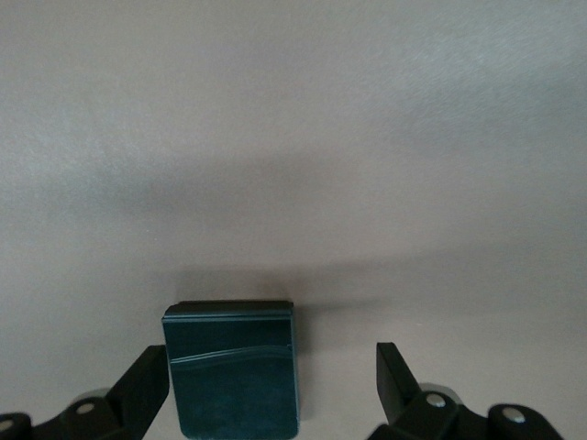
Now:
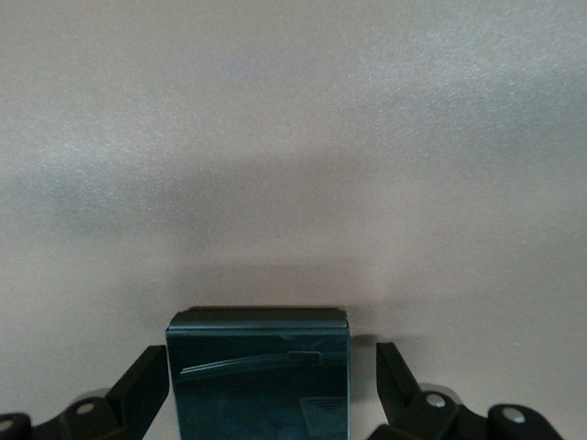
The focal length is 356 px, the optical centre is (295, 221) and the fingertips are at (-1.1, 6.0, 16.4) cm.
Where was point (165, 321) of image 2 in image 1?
[160, 313]
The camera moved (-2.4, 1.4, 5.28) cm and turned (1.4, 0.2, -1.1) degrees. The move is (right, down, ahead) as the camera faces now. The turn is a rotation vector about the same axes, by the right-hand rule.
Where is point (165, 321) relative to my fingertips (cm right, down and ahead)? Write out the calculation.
Same point in image 1: (160, 313)
Lens distortion: small
Without the rotation = (160, 313) rotated by (-1.4, -0.2, 1.1) degrees = (156, 320)
Disparity in x = 156 - 165 = -9 px, too small to triangulate
Estimated depth ≈ 15.5 cm
Right of the camera = (x - centre x) * depth / focal length = (165 - 295) * 15.5 / 356 = -5.7 cm
Down from the camera = (y - centre y) * depth / focal length = (321 - 221) * 15.5 / 356 = 4.4 cm
Offset = (right, down, depth) - fingertips = (-5.7, 4.4, 15.5) - (-1.1, 6.0, 16.4) = (-4.6, -1.6, -0.9) cm
Would closing now pinch that exact spot? maybe
